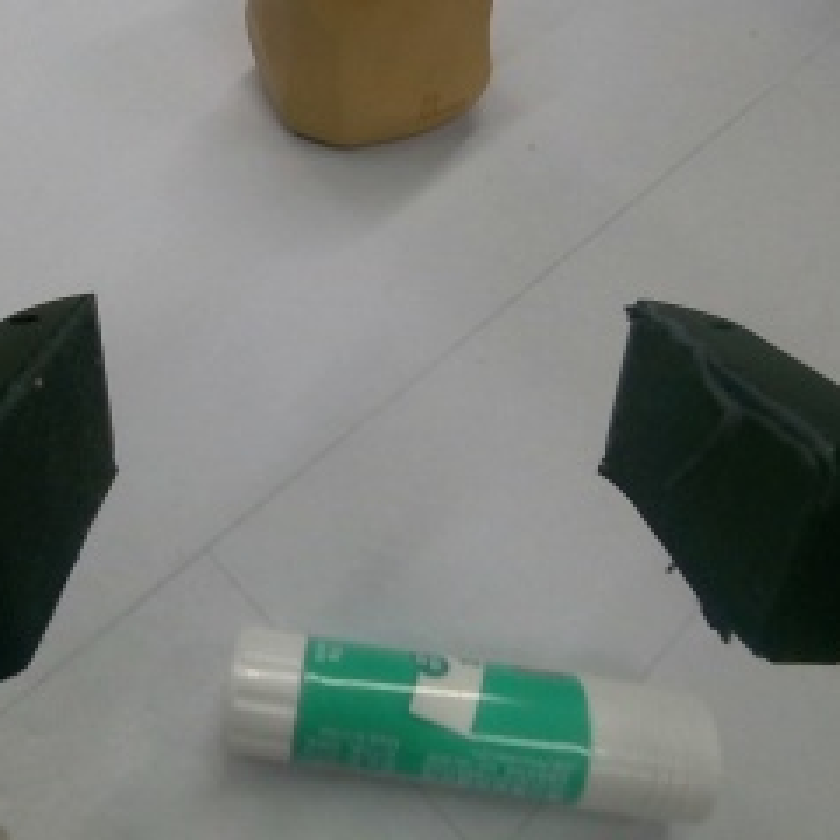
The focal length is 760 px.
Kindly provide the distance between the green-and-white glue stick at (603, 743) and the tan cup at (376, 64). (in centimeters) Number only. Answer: 19.7
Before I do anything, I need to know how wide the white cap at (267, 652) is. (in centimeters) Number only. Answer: 1.3
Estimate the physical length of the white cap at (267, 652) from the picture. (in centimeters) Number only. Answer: 2.5
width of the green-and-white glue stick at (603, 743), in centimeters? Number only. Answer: 2.4
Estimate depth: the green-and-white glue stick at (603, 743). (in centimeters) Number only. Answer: 15.0
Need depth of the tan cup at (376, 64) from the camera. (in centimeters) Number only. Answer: 23.3
